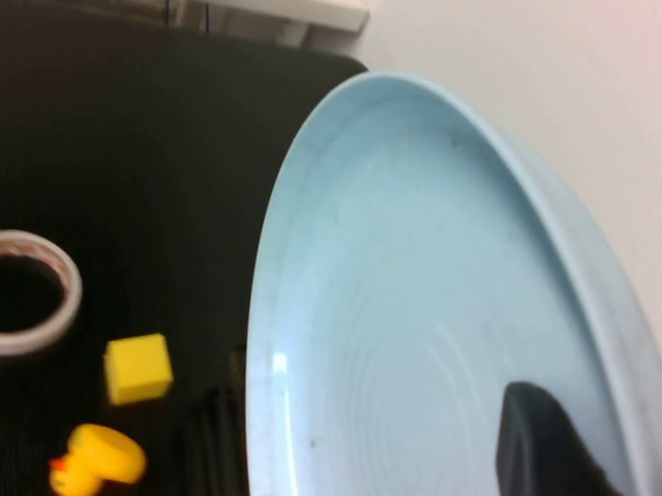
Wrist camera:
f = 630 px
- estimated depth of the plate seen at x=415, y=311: 19.5 centimeters
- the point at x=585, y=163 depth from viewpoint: 51.8 centimeters
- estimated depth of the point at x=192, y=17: 69.1 centimeters
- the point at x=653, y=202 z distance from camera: 46.8 centimeters
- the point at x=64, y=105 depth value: 55.5 centimeters
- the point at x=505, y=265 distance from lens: 15.3 centimeters
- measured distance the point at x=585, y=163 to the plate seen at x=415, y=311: 38.4 centimeters
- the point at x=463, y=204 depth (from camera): 16.9 centimeters
